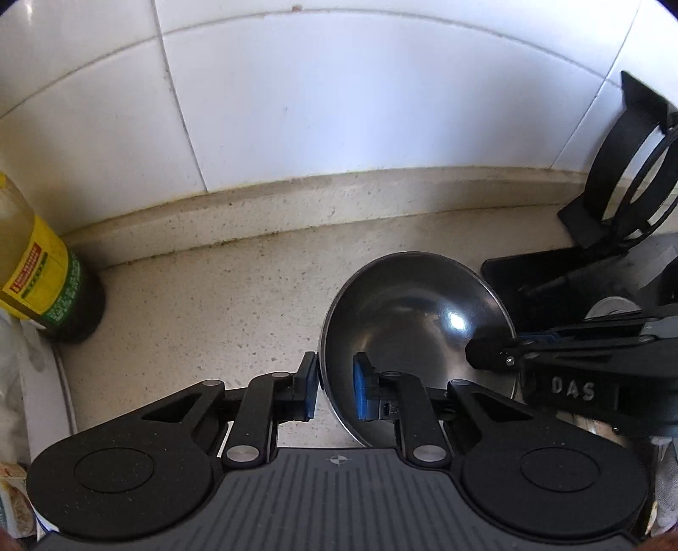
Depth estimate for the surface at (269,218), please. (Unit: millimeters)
About 234 mm.
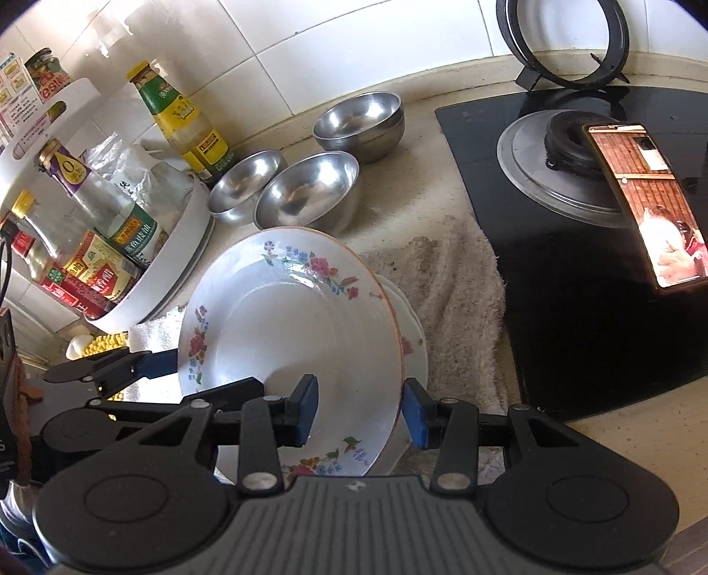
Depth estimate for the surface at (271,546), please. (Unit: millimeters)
About 40 mm.
